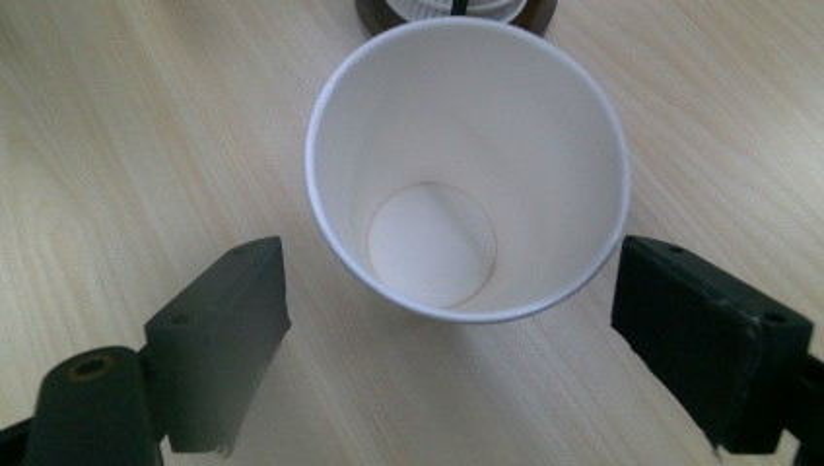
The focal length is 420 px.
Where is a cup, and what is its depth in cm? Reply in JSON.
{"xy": [467, 146], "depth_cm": 15.8}
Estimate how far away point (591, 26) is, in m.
0.228
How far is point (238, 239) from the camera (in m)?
0.183
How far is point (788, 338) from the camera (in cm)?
6.3
